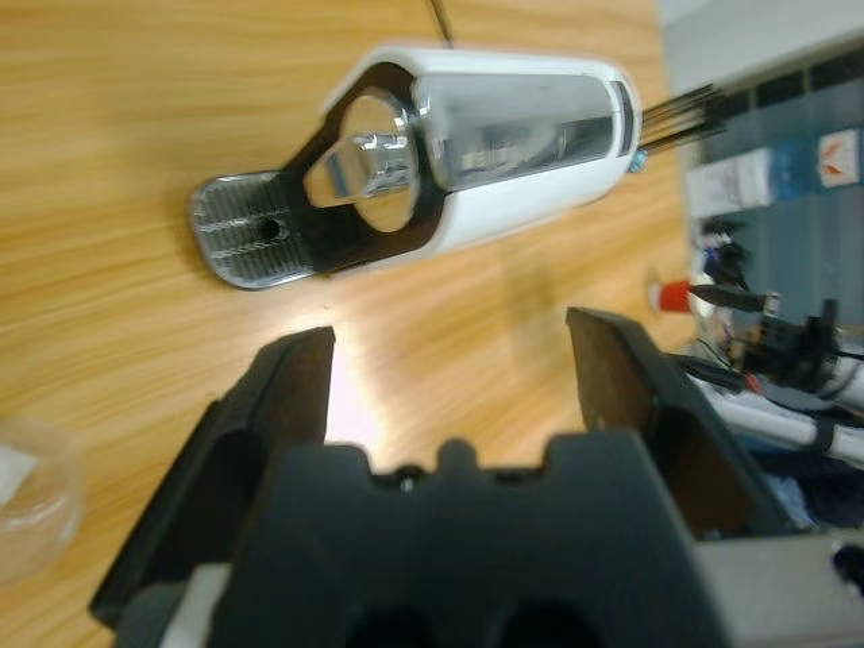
Prompt: I'm wondering whether the drip tray is less wide than 20 centimeters.
(a) Yes
(b) No
Response: (a)

